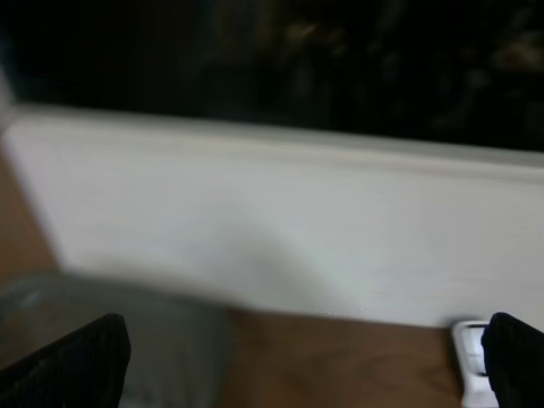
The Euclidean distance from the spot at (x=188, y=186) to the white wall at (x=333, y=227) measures 24.2 cm.
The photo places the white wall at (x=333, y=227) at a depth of 59.7 cm.
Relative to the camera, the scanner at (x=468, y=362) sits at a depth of 58.0 cm.
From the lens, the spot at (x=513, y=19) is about 45.3 cm away.
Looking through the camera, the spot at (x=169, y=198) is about 62.3 cm away.
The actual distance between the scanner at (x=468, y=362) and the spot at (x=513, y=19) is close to 51.9 cm.
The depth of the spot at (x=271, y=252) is 65.4 cm.
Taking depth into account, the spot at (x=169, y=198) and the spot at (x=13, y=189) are 25.0 cm apart.
